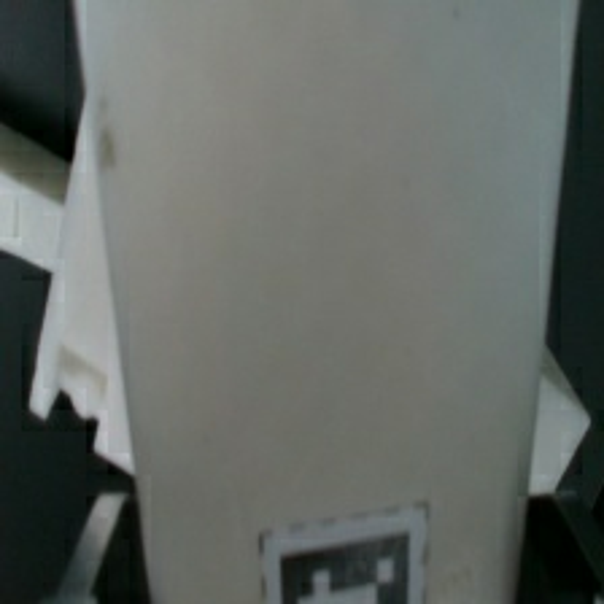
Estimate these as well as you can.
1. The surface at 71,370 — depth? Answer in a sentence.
In this image, the depth of the surface at 71,370 is roughly 10.2 cm.
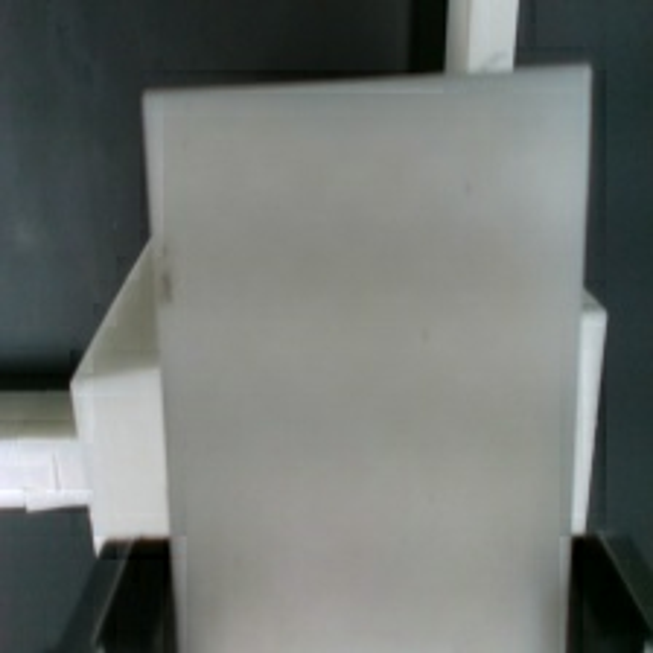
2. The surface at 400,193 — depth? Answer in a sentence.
In this image, the depth of the surface at 400,193 is roughly 6.7 cm.
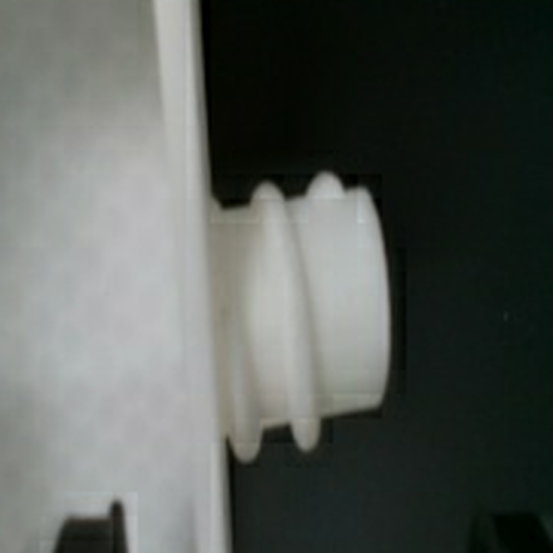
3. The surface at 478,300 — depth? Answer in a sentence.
In this image, the depth of the surface at 478,300 is roughly 11.6 cm.
